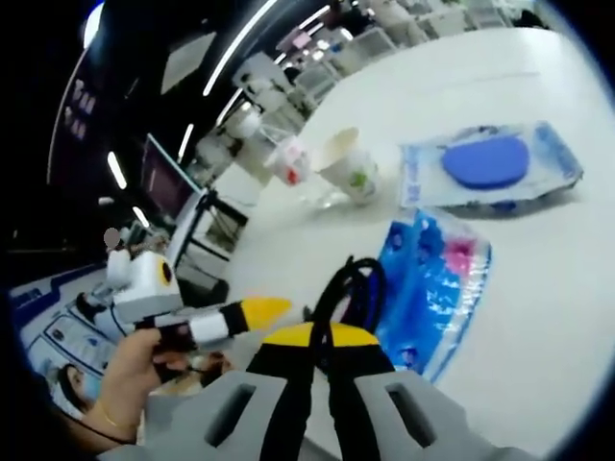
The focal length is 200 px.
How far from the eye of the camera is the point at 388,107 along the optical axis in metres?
0.36

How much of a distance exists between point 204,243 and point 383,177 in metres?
1.51

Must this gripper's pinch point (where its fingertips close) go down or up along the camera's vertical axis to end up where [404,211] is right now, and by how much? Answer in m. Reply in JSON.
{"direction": "up", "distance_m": 0.080}

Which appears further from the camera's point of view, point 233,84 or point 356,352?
point 233,84

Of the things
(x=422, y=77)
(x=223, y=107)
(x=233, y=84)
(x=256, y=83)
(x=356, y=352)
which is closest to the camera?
(x=356, y=352)

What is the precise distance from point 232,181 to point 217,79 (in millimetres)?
3664

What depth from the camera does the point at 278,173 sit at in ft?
0.86

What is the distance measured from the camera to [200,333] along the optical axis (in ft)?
0.43

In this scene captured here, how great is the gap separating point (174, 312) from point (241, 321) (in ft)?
0.27

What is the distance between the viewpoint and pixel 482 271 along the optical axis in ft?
0.39

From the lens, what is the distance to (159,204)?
605mm

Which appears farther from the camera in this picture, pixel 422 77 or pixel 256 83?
pixel 256 83

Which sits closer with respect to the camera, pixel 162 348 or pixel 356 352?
pixel 356 352

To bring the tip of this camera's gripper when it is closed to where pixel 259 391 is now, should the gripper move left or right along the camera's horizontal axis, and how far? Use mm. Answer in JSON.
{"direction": "left", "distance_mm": 30}

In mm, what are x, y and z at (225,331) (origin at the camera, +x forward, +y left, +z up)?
(141, 76, -80)

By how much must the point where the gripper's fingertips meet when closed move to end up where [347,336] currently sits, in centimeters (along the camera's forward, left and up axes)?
(-3.7, -0.3, 0.5)

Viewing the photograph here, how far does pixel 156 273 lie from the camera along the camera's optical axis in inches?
5.80

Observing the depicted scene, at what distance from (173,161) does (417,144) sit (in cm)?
53.7

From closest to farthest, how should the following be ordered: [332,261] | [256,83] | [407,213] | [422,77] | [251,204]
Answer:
[407,213] < [332,261] < [422,77] < [251,204] < [256,83]

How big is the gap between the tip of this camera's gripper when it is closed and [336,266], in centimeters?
11.3

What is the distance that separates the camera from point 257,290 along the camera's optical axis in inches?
12.95

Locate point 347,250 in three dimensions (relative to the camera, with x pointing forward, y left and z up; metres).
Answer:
(0.240, -0.035, -0.019)

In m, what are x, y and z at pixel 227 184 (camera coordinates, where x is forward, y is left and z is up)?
(1.785, 0.873, 0.473)

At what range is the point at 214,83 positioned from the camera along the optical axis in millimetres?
3274

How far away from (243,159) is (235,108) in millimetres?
1330

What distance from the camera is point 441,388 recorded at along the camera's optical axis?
9.6 cm

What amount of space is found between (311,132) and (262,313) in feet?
1.89
